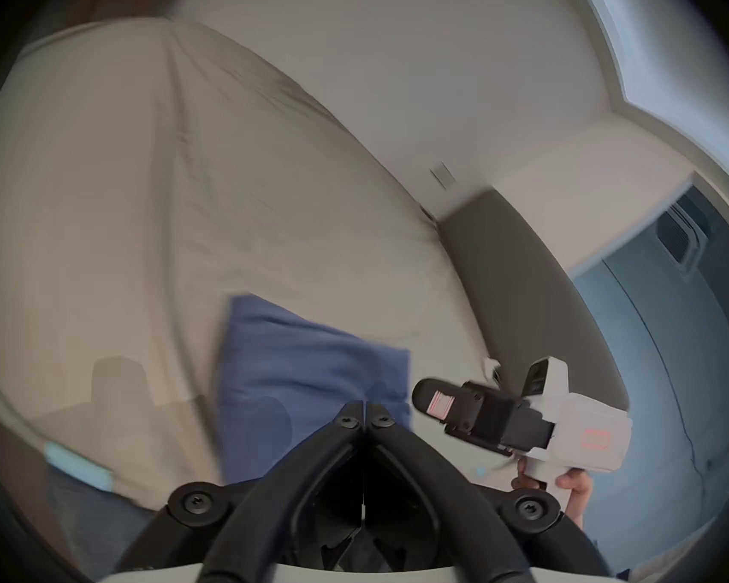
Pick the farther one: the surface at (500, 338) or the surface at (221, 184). the surface at (500, 338)
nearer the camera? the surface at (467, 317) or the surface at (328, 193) the surface at (328, 193)
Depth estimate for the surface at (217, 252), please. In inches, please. 9.3in
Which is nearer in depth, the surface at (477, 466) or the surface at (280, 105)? the surface at (477, 466)
